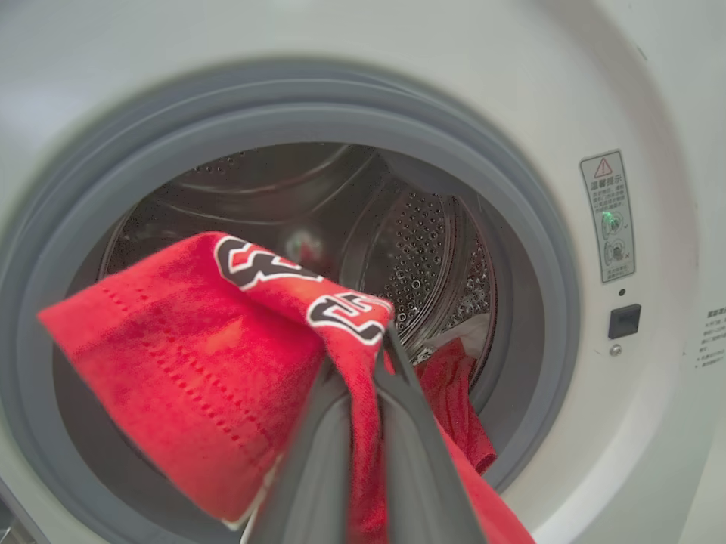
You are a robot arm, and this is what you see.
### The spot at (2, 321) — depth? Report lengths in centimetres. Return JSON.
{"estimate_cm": 16.3}

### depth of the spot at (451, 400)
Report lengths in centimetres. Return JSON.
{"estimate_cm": 30.8}

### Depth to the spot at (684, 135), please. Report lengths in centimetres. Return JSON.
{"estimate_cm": 17.0}

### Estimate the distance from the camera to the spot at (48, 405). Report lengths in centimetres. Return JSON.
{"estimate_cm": 17.8}

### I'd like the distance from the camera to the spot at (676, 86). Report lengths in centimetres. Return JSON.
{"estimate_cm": 16.1}

